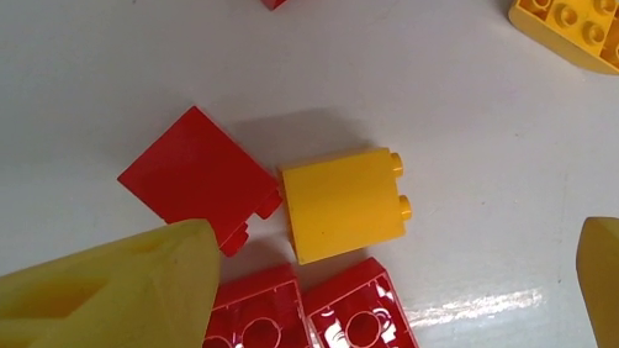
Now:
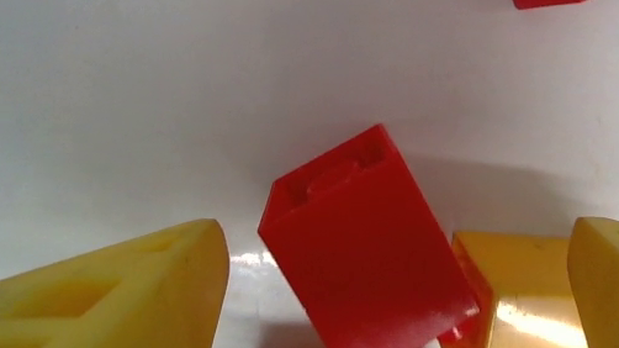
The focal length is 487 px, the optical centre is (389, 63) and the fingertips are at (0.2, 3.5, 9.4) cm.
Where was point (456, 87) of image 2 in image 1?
[247, 70]
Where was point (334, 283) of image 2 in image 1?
[175, 196]
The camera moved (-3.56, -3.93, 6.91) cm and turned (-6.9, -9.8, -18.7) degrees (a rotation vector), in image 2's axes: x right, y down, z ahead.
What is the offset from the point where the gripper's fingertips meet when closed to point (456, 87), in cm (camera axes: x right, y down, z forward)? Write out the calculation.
In image 1: (247, 70)
Lens distortion: small
Corrected for the turn = (247, 70) rotated by (6.9, 9.8, 18.7) degrees = (346, -19)
Disparity in x = 346 - 456 = -110 px
Pixels from centre = 346 - 389 = -43 px
Depth = (focal length * move right - pixels from centre * move ahead) / disparity = (487 * (-3.56) - (-43) * 6.91) / (-110) = (-1733.72 - (-297.13)) / (-110) = -1436.59 / (-110) = 13.1 cm
Right of the camera = (x - centre x) * depth / focal length = (456 - 389) * 13.1 / 487 = 1.8 cm
Down from the camera = (y - centre y) * depth / focal length = (87 - 63) * 13.1 / 487 = 0.6 cm
From the fingertips = (right, down, depth) - fingertips = (1.8, 0.6, 13.1) - (0.2, 3.5, 9.4) = (1.6, -2.9, 3.7) cm
Between the fingers? no
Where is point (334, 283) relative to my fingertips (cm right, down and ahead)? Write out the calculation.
In image 1: (175, 196)
Lens distortion: small
Corrected for the turn = (175, 196) rotated by (6.9, 9.8, 18.7) degrees = (251, 73)
Disparity in y = 73 - 283 = -210 px
Pixels from centre = 73 - 63 = 10 px
Depth = (focal length * move down - pixels from centre * move ahead) / disparity = (487 * (-3.93) - 10 * 6.91) / (-210) = (-1913.91 - 69.1) / (-210) = -1983.01 / (-210) = 9.4 cm
Right of the camera = (x - centre x) * depth / focal length = (334 - 389) * 9.4 / 487 = -1.1 cm
Down from the camera = (y - centre y) * depth / focal length = (283 - 63) * 9.4 / 487 = 4.2 cm
From the fingertips = (right, down, depth) - fingertips = (-1.1, 4.2, 9.4) - (0.2, 3.5, 9.4) = (-1.3, 0.7, 0.0) cm
Between the fingers? yes
